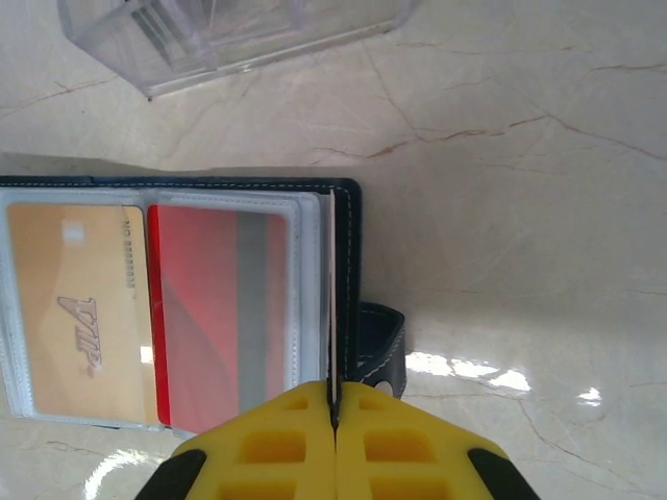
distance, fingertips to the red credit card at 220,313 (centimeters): 6.3
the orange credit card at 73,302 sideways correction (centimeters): left by 9.8
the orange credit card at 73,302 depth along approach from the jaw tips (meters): 0.061
